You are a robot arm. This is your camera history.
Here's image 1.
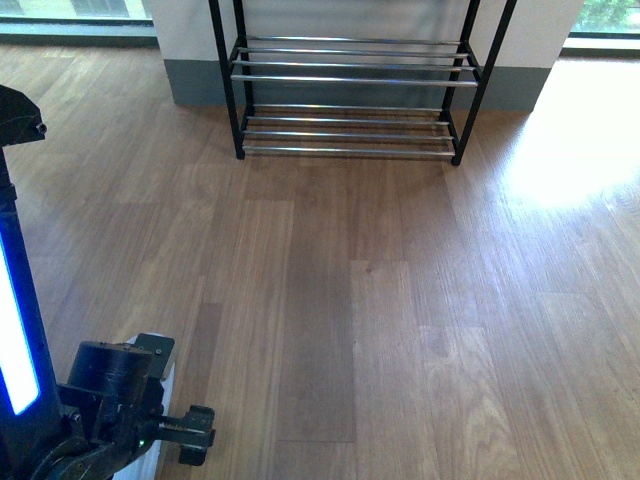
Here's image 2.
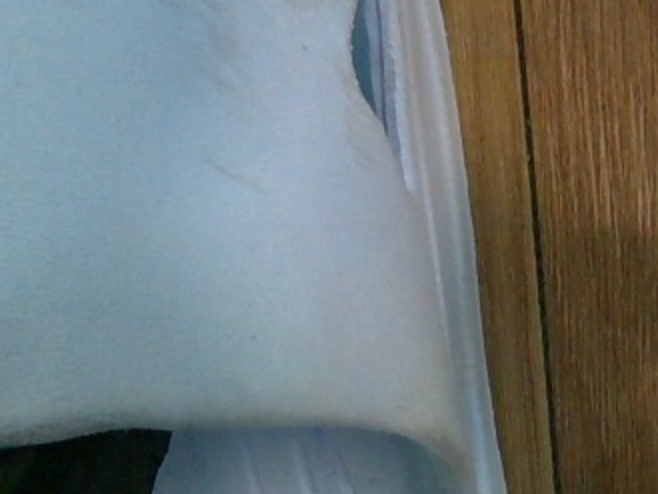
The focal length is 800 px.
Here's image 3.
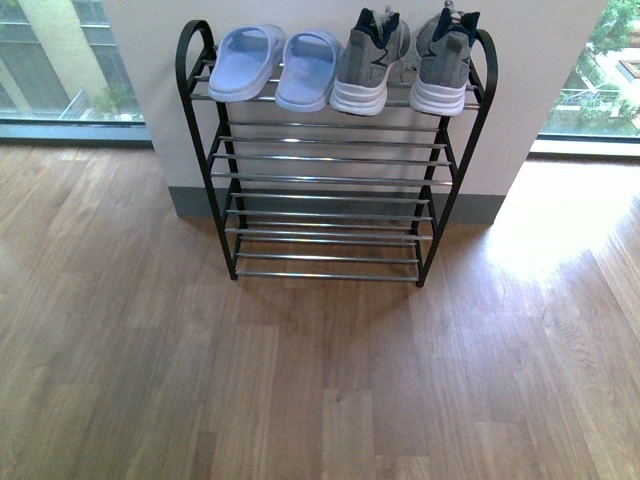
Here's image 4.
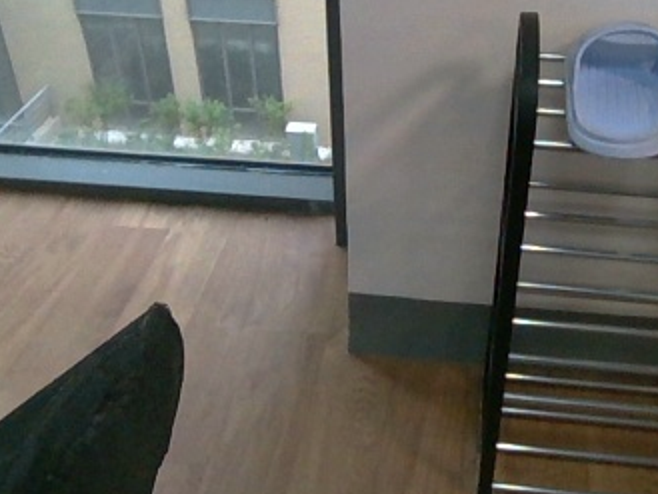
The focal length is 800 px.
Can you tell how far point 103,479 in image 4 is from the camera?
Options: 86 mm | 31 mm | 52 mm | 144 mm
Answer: 86 mm
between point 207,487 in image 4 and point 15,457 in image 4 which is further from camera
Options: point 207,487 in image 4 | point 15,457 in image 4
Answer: point 207,487 in image 4
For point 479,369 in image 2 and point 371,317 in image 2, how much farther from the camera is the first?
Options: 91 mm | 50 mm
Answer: 50 mm
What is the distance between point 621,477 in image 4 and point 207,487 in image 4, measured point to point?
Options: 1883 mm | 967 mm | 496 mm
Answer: 496 mm
